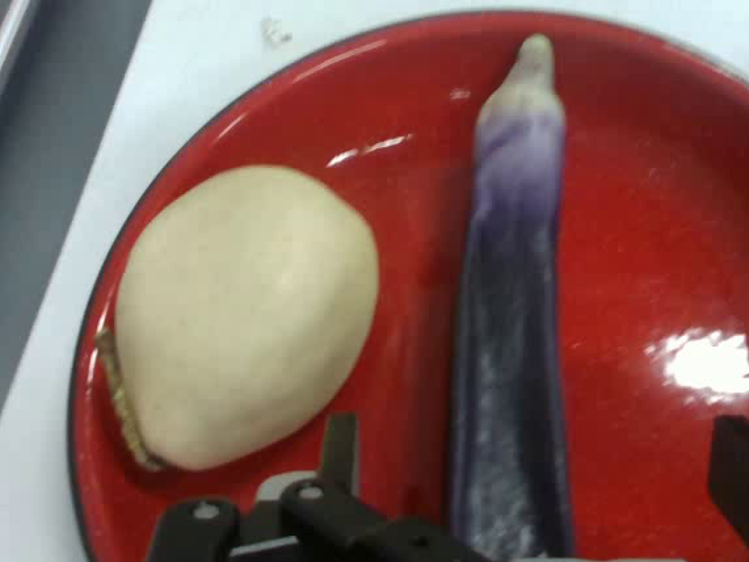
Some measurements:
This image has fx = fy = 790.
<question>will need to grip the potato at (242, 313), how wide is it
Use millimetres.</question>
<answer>Probably around 85 millimetres.</answer>
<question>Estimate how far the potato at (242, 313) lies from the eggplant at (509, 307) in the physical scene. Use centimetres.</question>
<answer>It's about 7.5 centimetres.</answer>
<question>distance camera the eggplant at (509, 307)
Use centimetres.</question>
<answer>Around 22.6 centimetres.</answer>
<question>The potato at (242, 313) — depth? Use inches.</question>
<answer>Maybe 8.2 inches.</answer>
